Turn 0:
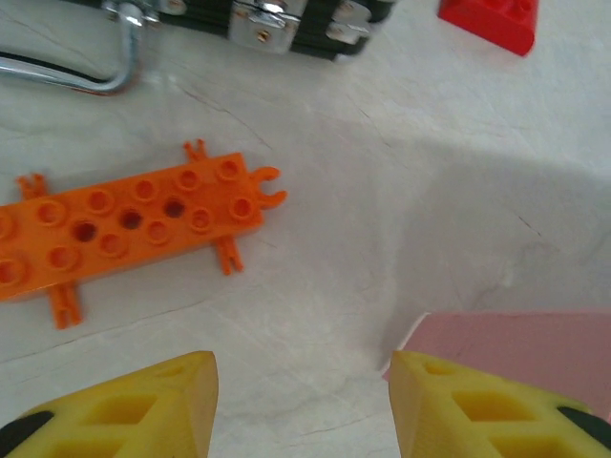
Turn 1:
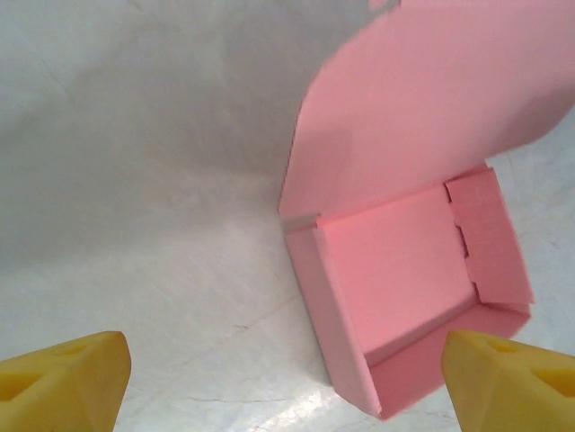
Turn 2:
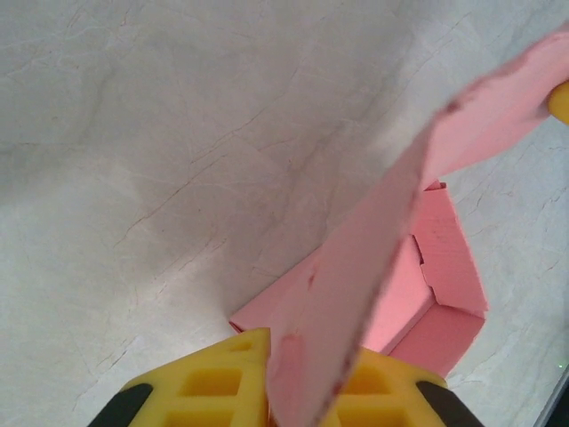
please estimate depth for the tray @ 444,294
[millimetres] 261
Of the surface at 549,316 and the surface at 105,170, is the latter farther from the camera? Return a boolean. false
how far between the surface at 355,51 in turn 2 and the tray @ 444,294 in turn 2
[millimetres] 188
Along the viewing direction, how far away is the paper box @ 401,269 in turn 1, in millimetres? 251
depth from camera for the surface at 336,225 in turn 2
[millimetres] 229
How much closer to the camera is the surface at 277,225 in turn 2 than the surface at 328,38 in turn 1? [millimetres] 45
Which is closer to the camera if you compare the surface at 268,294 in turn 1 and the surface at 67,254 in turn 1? surface at 67,254 in turn 1
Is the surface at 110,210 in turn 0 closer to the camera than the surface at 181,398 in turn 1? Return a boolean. true
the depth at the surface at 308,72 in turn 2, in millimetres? 217
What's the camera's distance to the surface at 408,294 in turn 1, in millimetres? 251
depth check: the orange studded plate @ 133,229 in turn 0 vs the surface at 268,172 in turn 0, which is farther surface at 268,172 in turn 0
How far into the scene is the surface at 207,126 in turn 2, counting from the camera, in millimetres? 186
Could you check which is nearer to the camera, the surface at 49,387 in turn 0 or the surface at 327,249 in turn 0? surface at 49,387 in turn 0
